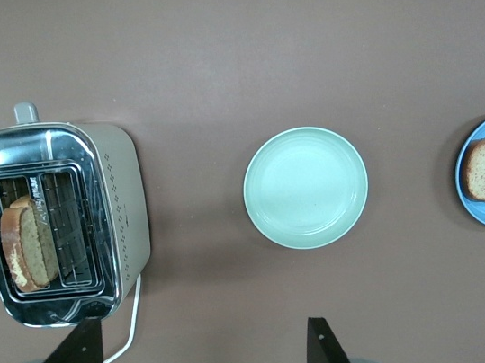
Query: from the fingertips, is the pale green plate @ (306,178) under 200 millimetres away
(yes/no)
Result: No
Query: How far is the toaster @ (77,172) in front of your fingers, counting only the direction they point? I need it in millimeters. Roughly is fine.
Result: 237 millimetres
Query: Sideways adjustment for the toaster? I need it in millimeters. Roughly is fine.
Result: Left 160 millimetres
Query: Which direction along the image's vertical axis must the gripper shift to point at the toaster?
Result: Up
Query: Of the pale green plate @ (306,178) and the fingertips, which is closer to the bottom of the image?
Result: The fingertips
